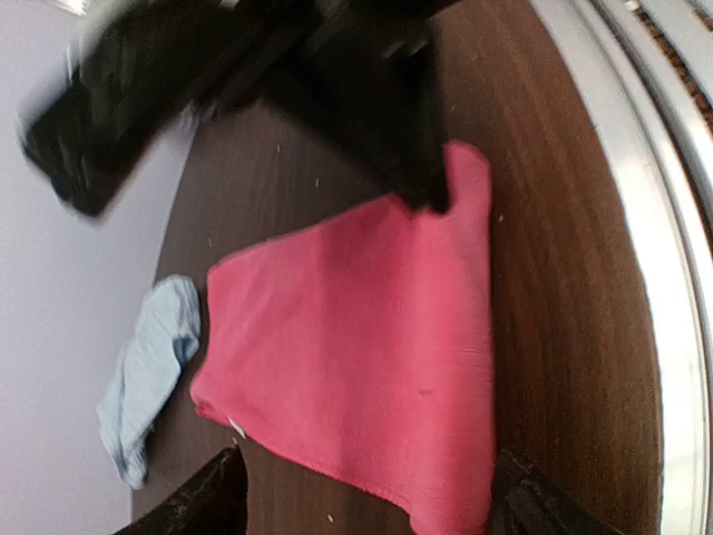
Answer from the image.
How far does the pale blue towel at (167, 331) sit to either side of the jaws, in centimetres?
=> left 22.2
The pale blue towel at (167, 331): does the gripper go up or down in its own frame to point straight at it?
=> down
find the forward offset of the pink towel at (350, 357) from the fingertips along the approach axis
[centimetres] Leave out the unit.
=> 10.2
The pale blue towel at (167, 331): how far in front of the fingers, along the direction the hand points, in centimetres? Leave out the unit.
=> 24.8
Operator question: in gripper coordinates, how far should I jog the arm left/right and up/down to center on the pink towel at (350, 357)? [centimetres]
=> left 1.1, down 3.5
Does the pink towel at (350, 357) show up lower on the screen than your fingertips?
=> no
